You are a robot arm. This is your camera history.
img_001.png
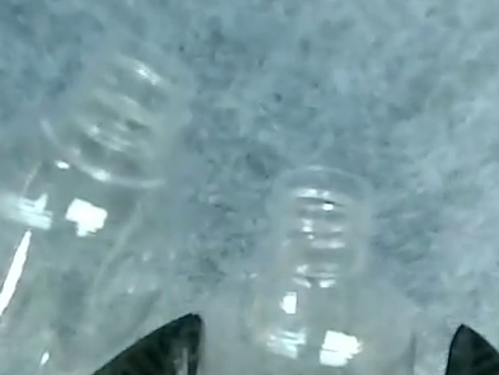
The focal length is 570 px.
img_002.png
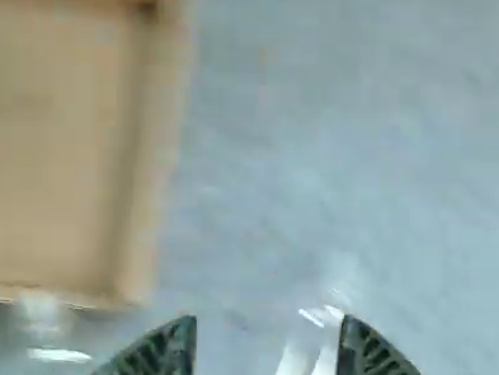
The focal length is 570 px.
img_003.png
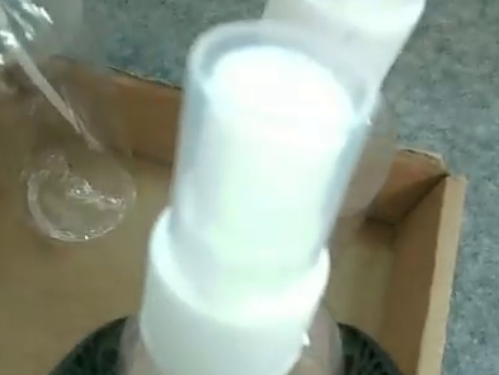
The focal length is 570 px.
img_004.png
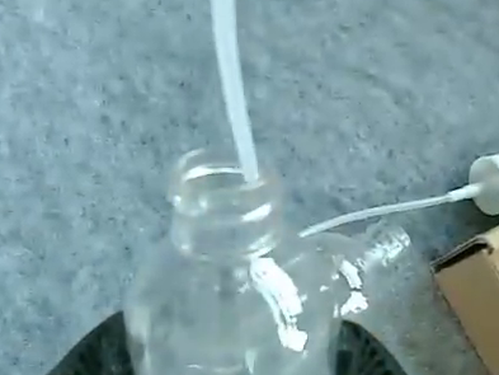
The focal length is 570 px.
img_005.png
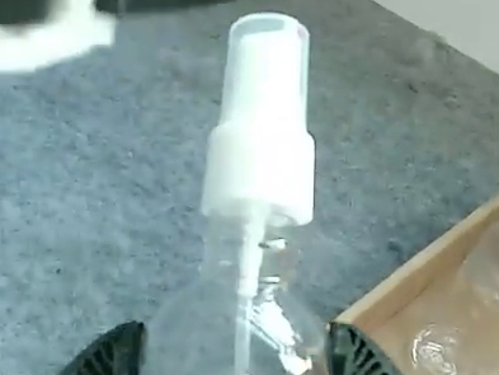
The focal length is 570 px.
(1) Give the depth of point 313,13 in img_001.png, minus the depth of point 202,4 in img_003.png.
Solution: -14.0 centimetres.
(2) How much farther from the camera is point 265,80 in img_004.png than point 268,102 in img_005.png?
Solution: 13.2 centimetres.
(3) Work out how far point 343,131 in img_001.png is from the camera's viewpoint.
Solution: 11.3 centimetres.
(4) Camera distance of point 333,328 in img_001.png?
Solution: 12.6 centimetres.
